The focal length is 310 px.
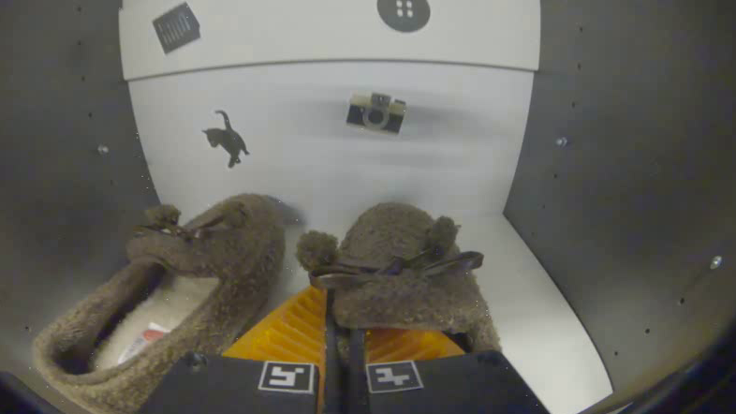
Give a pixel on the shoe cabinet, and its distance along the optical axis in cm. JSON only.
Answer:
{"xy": [552, 345], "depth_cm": 16.8}

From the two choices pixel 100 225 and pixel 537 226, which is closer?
pixel 100 225

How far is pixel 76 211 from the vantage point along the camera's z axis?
143 millimetres

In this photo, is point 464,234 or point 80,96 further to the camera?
point 464,234

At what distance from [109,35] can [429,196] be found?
13.02 inches

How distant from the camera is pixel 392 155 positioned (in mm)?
253

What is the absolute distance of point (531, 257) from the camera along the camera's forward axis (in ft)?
0.812

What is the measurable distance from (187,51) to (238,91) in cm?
5.9

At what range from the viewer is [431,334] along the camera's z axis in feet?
0.332

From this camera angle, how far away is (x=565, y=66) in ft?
0.553

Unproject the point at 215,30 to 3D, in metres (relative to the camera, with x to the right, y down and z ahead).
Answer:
(-0.113, -0.150, 0.173)

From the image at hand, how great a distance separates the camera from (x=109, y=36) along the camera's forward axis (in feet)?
0.460

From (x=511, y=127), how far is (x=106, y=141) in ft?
1.125

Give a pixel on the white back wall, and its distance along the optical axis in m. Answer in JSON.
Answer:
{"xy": [328, 129], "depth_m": 0.234}

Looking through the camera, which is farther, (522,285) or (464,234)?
(464,234)

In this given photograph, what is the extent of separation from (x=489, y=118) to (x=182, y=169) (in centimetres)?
28.0

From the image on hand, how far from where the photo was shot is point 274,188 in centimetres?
26.7

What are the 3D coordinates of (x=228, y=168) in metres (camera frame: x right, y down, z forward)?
(-0.123, -0.037, 0.249)

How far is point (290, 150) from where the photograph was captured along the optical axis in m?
0.243
